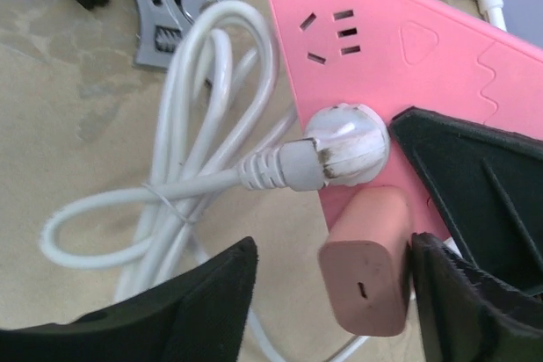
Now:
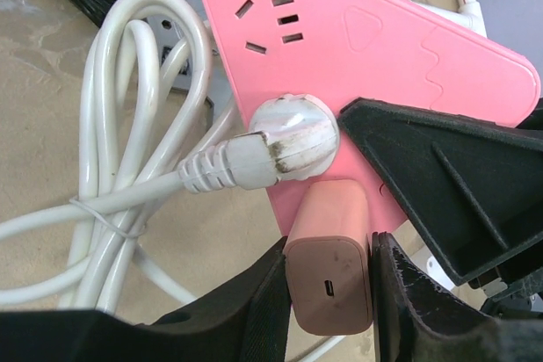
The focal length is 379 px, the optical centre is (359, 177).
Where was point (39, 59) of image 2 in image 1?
[27, 45]
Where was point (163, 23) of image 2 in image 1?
[154, 0]
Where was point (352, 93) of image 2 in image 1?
moved
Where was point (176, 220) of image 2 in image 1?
hidden
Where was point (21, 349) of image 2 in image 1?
on the gripper
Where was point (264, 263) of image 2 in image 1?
on the gripper
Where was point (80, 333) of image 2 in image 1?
on the gripper
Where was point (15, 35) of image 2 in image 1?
out of view
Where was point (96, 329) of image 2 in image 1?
on the gripper
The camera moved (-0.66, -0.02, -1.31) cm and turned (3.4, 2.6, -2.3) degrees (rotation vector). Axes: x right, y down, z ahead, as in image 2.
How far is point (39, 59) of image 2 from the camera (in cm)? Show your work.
Same point in image 1: (27, 45)
Lens distortion: small
With the camera's turn undone = (27, 45) rotated by (-3.4, -2.6, 2.3) degrees = (8, 51)
Disparity in x = 8 − 39 = -31 px
Pixels from centre = 8 − 359 = -351 px
Depth = (focal length × move right − pixels from centre × move ahead) / disparity = (379 × (-0.66) − (-351) × (-1.31)) / (-31) = (-250.14 − 459.81) / (-31) = -709.95 / (-31) = 22.9 cm
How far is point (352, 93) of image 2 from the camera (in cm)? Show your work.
Same point in image 1: it moved, so can't triangulate
Depth by eye ≈ 14.1 cm
